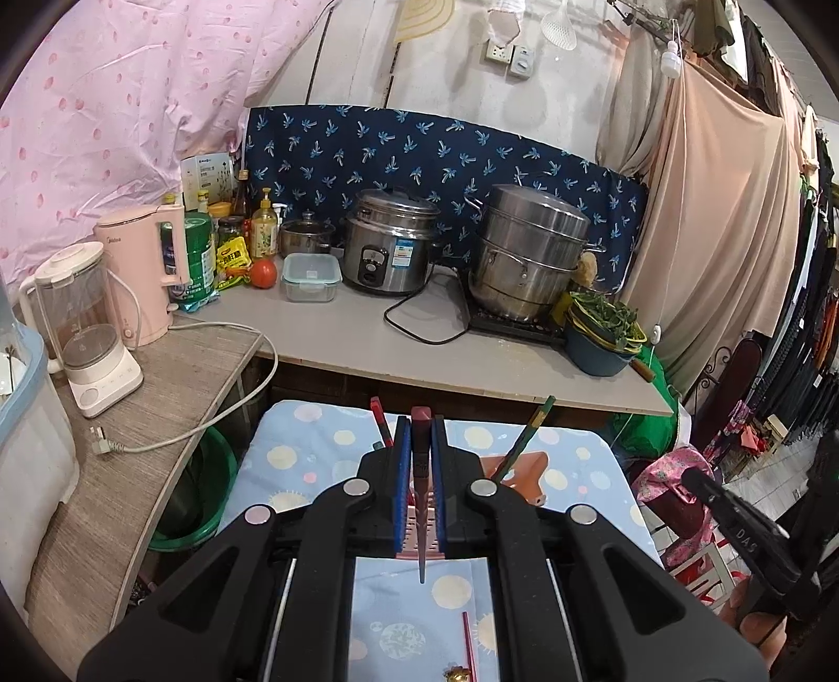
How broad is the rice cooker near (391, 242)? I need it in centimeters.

Somewhere near 22.9 centimeters.

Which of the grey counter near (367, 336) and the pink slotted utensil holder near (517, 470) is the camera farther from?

It would be the grey counter.

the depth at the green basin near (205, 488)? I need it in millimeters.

That's 531 millimeters.

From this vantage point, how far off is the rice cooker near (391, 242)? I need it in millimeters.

About 769 millimeters.

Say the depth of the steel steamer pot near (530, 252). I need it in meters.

It's about 0.701 meters away.

